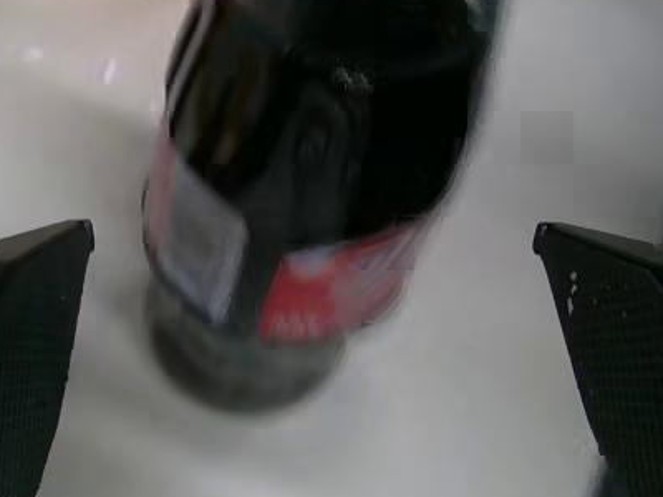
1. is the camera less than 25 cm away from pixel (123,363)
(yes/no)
Yes
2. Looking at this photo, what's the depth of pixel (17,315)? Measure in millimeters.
71 mm
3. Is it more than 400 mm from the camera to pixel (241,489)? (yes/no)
No
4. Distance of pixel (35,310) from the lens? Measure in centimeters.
7.7 cm
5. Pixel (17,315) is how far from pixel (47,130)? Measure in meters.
0.154 m
